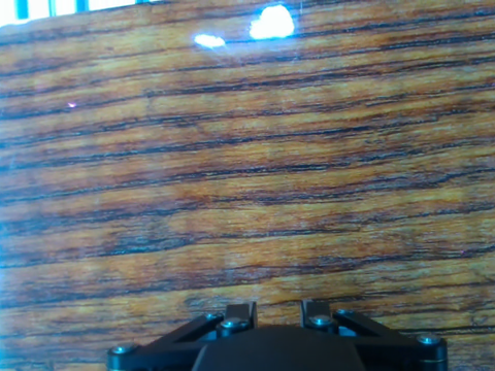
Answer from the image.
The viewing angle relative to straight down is 6 deg.
